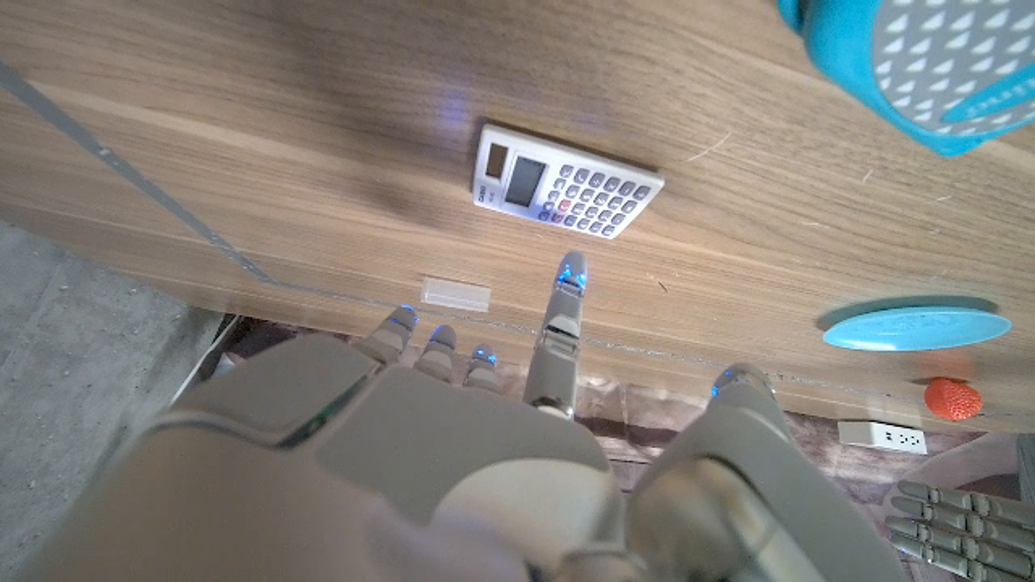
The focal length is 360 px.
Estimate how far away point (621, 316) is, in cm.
35.7
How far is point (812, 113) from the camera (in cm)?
13.0
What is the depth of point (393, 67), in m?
0.13
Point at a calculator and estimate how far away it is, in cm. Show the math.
Position in the image: (547, 183)
Opposite edges: (475, 162), (642, 208)
Size in the image = √((642 − 475)² + (208 − 162)²) = 173 px
True size ≈ 8.3 cm
Depth = focal length × true size ÷ size in the image = 360 × 8.3 ÷ 173 = 17.3 cm
